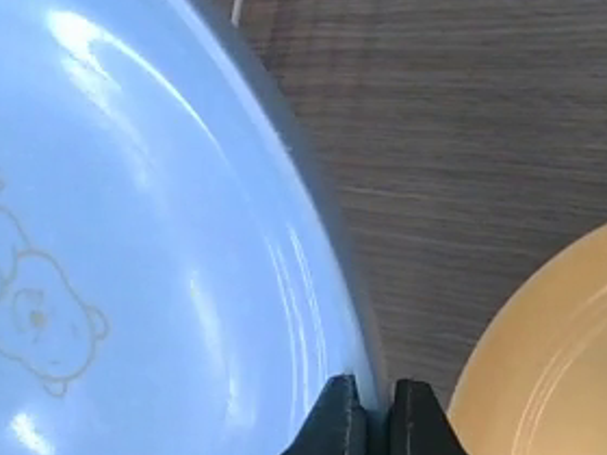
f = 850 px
<question>I want to know how far the spot at 380,399 is from the camera. Answer in a sentence.</question>
<answer>From the lens, the spot at 380,399 is about 12.9 cm away.</answer>
<question>Which one is more distant from the lens: the spot at 293,412 or the spot at 111,440? Answer in a sentence.</question>
<answer>Of the spot at 293,412 and the spot at 111,440, the more distant from the viewpoint is the spot at 111,440.</answer>
<question>Let me check the distance from the spot at 111,440 to the spot at 514,308. Answer in a sentence.</question>
<answer>The vector from the spot at 111,440 to the spot at 514,308 has a length of 13.8 cm.</answer>
<question>Between the spot at 293,412 and the spot at 79,193, how far is it? Answer in a sentence.</question>
<answer>The spot at 293,412 lies at a distance from the spot at 79,193 of about 6.2 cm.</answer>
<question>Depth of the spot at 187,289 from the viewer? Answer in a sentence.</question>
<answer>From the look of it, the spot at 187,289 is 17.0 cm from the camera.</answer>
<question>As seen in the photo, which lies farther from the camera: the spot at 514,308 or the spot at 79,193? Answer in a sentence.</question>
<answer>Measured from the camera, the farther of the spot at 514,308 and the spot at 79,193 is the spot at 514,308.</answer>
<question>How far does the camera sit from the spot at 135,315? Answer in a sentence.</question>
<answer>The camera sees the spot at 135,315 at a depth of 17.7 cm.</answer>
